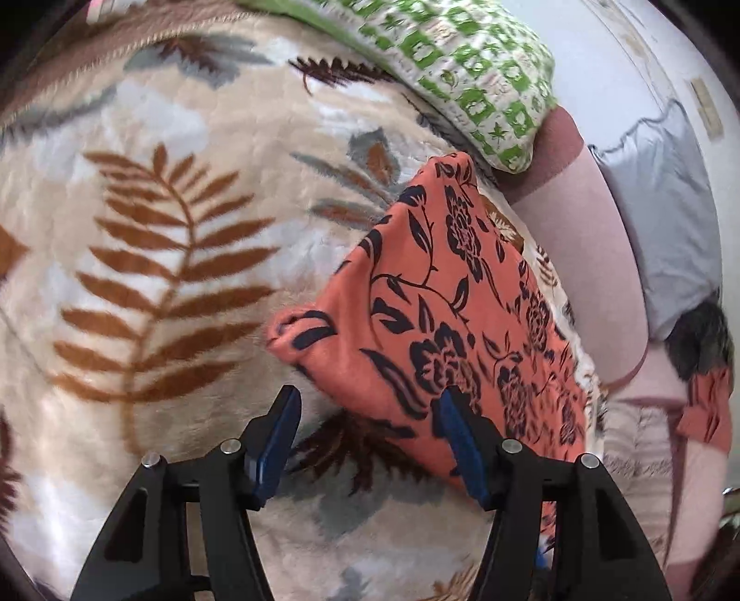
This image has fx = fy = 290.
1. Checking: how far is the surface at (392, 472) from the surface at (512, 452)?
11.9 centimeters
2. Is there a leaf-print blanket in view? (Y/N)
Y
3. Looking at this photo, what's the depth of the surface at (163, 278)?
10.2 centimeters
